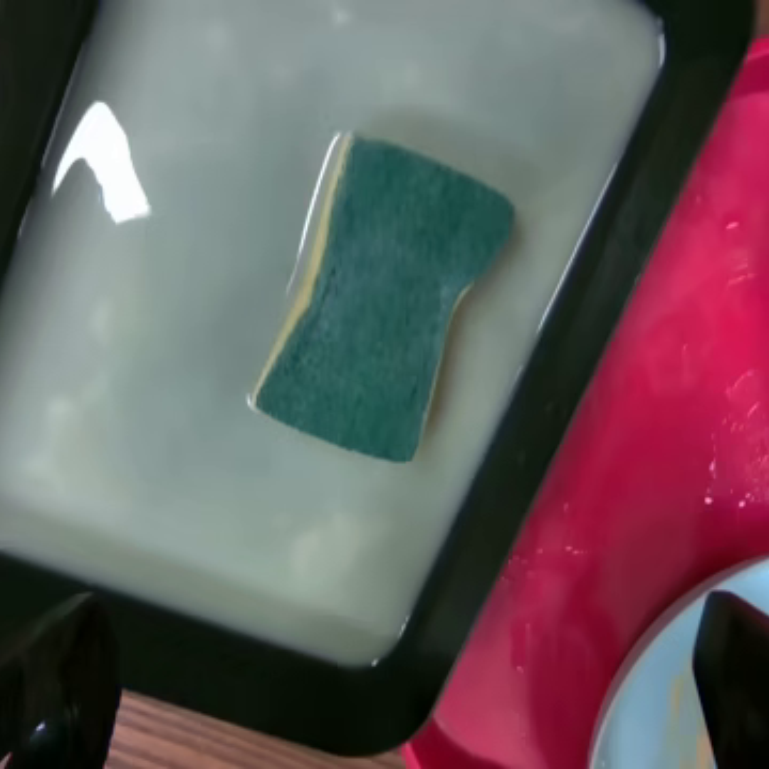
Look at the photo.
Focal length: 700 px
The left/right gap between the gripper fingers and the sponge at 413,227 measures 0.2 cm right.
To bring the tool in line with the red tray at 701,481, nudge it right.
